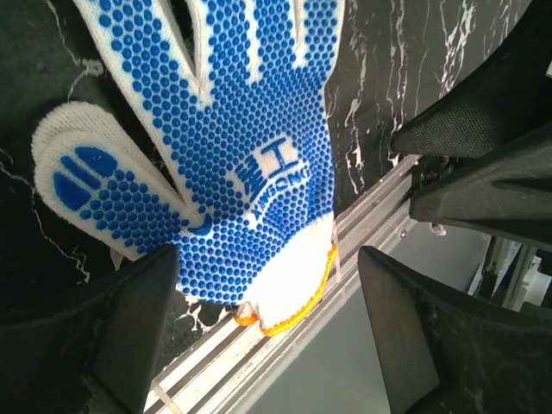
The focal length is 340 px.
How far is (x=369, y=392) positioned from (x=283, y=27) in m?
0.476

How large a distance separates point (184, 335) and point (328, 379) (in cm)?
21.6

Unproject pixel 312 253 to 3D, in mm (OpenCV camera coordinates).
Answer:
(26, 26, 203)

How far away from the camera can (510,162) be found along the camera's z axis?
0.134 metres

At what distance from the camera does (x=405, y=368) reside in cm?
9.7

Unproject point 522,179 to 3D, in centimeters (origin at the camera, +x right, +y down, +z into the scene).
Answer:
(10.5, -1.3, 13.8)

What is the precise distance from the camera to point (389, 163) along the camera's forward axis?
0.981ft

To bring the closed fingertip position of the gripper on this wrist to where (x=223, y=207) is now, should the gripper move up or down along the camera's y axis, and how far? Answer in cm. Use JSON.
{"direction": "up", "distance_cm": 2.0}

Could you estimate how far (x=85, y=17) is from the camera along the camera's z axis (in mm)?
101

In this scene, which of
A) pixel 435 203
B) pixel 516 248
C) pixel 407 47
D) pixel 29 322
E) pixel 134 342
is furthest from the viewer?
pixel 516 248

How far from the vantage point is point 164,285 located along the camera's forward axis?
0.128 metres

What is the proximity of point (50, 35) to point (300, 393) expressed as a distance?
31.6cm

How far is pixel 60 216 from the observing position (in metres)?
0.123

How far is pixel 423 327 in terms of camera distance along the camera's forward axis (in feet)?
0.281

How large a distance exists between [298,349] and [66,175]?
231mm

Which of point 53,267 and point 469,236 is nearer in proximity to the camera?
point 53,267

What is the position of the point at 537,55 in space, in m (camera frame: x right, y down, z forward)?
(0.142, -0.082, 0.178)

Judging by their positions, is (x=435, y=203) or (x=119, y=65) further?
(x=435, y=203)

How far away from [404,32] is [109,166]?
237 millimetres

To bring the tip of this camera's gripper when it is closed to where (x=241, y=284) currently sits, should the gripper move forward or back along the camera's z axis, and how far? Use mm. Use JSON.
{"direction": "forward", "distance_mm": 21}

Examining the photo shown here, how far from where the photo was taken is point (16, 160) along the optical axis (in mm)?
108

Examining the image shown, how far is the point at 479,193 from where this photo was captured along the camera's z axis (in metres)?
0.144

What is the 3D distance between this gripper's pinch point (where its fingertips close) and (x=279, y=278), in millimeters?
44

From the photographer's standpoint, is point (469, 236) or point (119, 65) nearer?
point (119, 65)

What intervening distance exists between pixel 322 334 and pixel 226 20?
0.262m

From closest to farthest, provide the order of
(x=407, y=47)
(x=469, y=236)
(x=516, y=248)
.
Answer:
(x=407, y=47) < (x=469, y=236) < (x=516, y=248)

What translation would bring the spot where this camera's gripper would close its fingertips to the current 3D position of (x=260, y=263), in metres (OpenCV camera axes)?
(-0.004, 0.009, 0.028)
